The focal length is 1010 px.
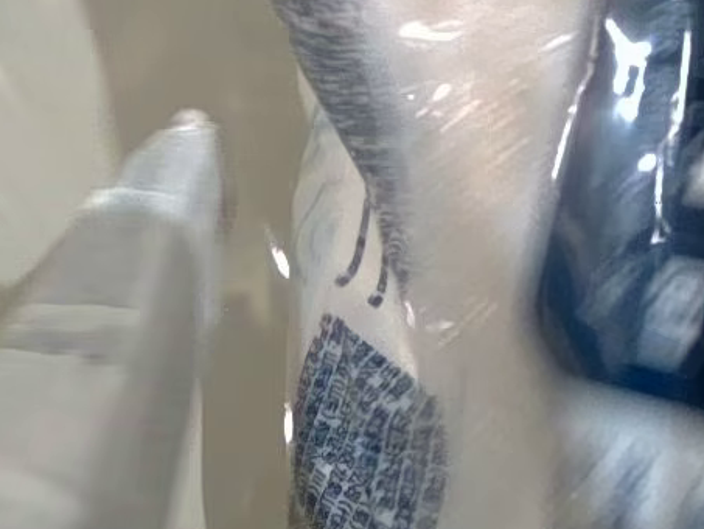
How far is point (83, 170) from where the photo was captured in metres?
0.184

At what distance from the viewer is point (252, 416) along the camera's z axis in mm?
176

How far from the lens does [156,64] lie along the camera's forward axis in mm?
191

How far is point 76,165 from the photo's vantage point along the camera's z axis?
7.25 inches
